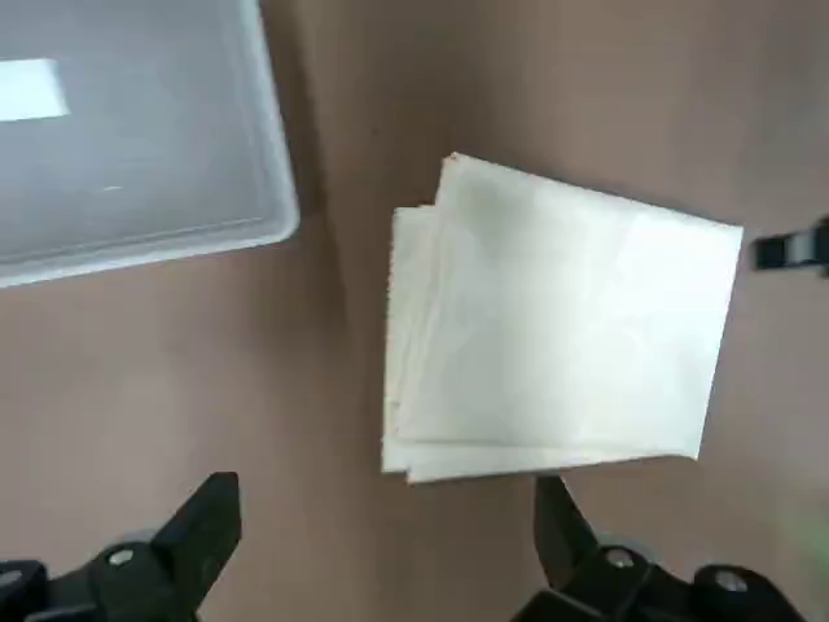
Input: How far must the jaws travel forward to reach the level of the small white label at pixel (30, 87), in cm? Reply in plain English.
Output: The small white label at pixel (30, 87) lies ahead of the gripper tips, along the gripper axis, by 20.1 centimeters.
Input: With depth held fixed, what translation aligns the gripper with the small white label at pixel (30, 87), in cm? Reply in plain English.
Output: Getting the TCP in line with the small white label at pixel (30, 87) takes 25.6 centimeters to the left and 18.2 centimeters up.
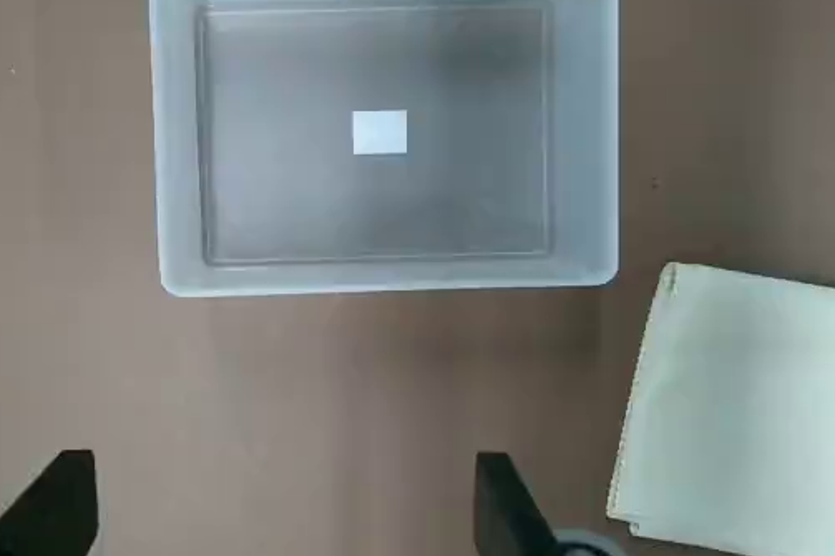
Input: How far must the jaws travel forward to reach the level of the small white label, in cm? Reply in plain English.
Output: The small white label lies ahead of the gripper tips, along the gripper axis, by 40.9 centimeters.
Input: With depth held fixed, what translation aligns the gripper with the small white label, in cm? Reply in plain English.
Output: Getting the TCP in line with the small white label takes 5.0 centimeters to the right and 10.0 centimeters up.
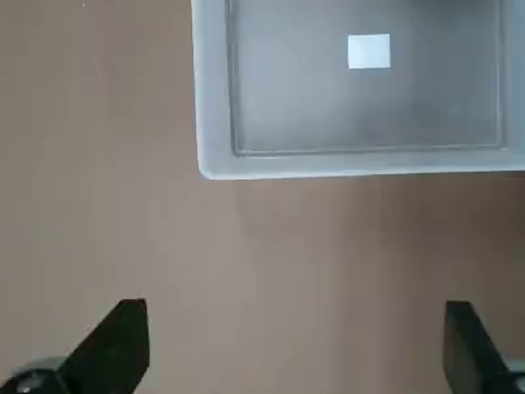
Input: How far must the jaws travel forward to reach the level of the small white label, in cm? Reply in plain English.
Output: The small white label lies ahead of the gripper tips, along the gripper axis, by 41.3 centimeters.
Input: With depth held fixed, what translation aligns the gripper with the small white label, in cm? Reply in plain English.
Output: Getting the TCP in line with the small white label takes 4.8 centimeters to the right and 10.3 centimeters up.
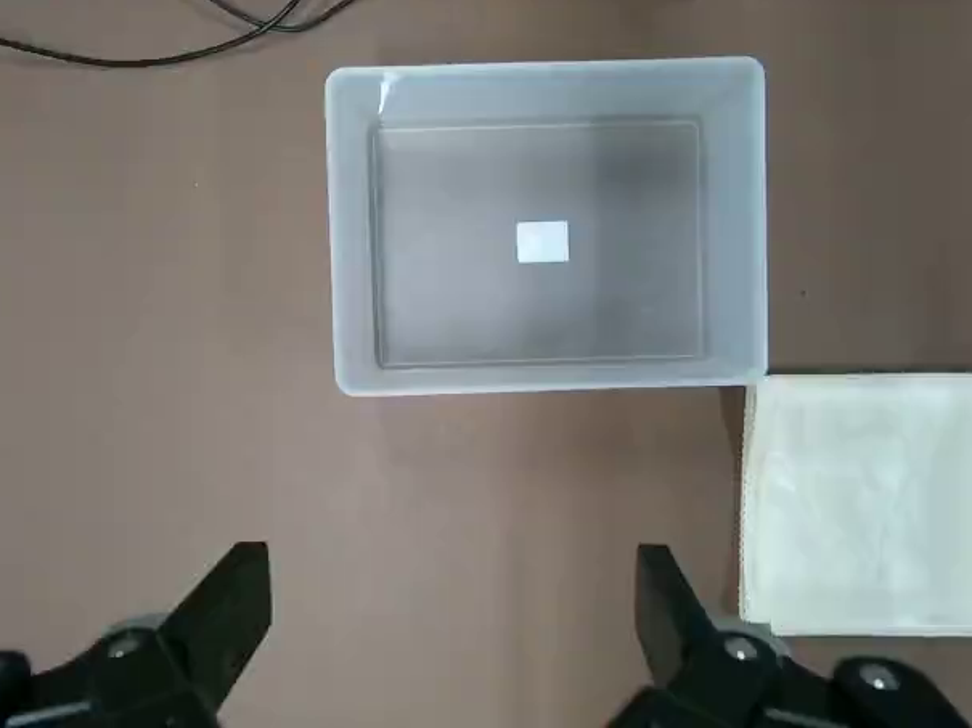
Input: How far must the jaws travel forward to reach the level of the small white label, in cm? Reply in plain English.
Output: The small white label lies ahead of the gripper tips, along the gripper axis, by 42.3 centimeters.
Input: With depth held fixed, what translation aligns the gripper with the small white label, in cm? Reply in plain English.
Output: Getting the TCP in line with the small white label takes 4.8 centimeters to the right and 9.7 centimeters up.
